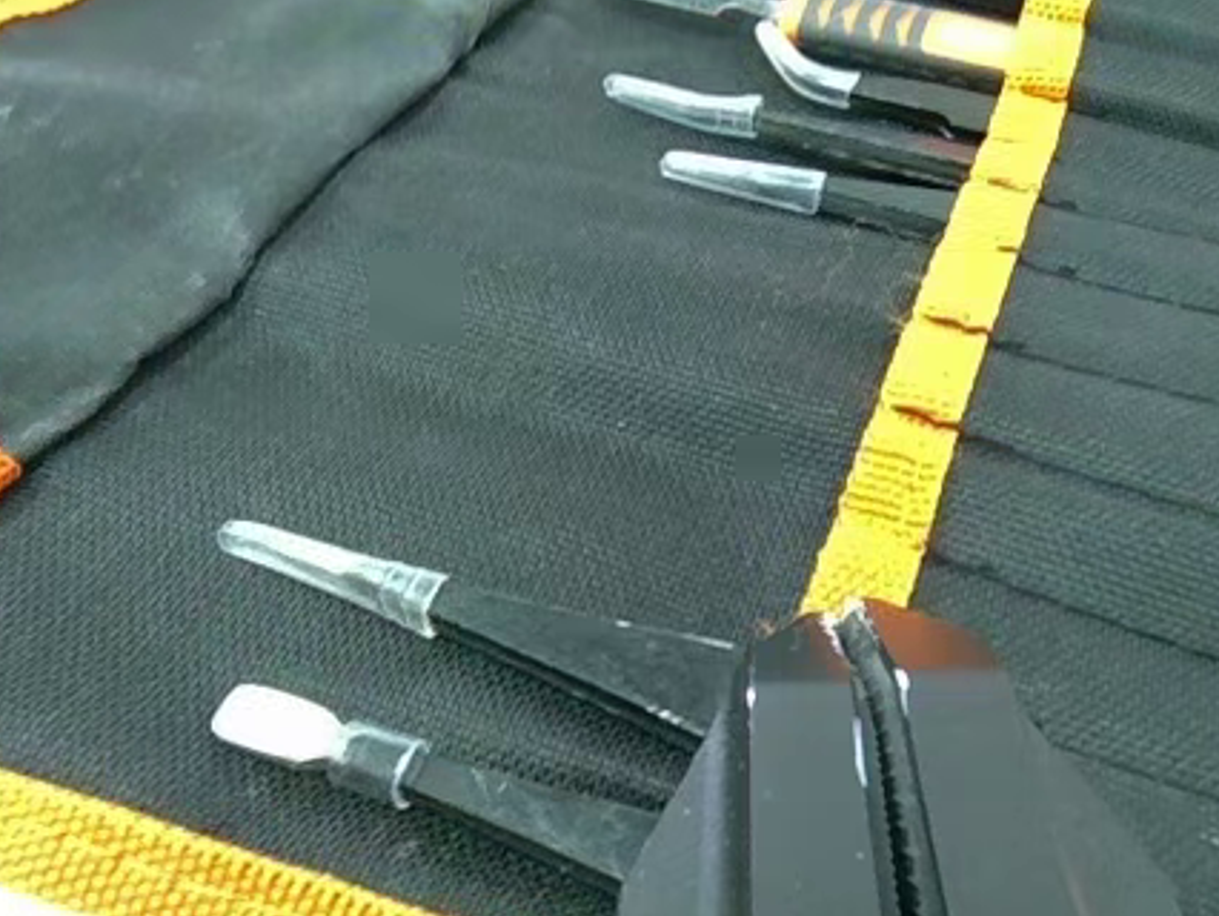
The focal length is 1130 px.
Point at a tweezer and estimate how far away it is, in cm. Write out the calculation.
Position in the image: (854, 144)
Edges: (606, 87), (968, 170)
Size in the image = √((968 − 606)² + (170 − 87)²) = 371 px
Real size ≈ 5.7 cm
Distance = focal length × real size ÷ size in the image = 1130 × 5.7 ÷ 371 = 17.4 cm
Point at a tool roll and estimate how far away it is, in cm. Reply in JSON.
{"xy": [273, 221], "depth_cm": 14.8}
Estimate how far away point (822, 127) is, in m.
0.165
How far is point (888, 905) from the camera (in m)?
0.062
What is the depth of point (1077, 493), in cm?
12.2
